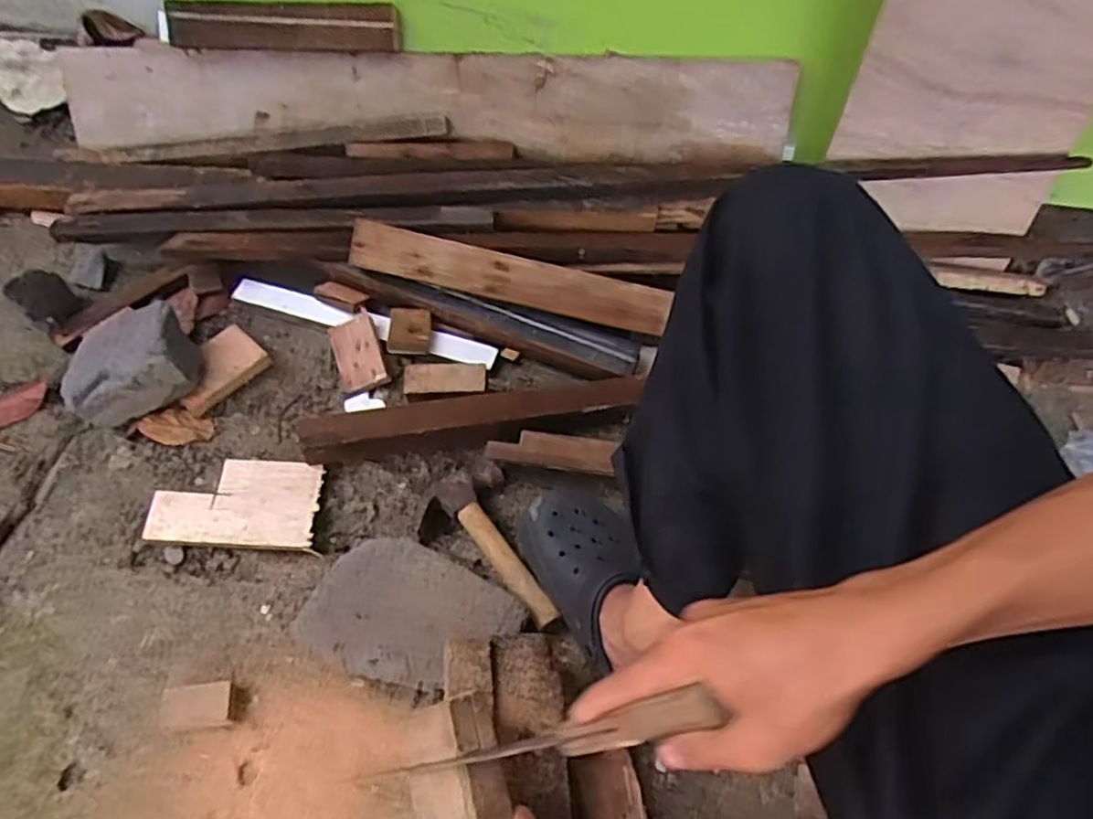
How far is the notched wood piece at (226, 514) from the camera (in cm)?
78.0
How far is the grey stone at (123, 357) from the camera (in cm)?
80.1
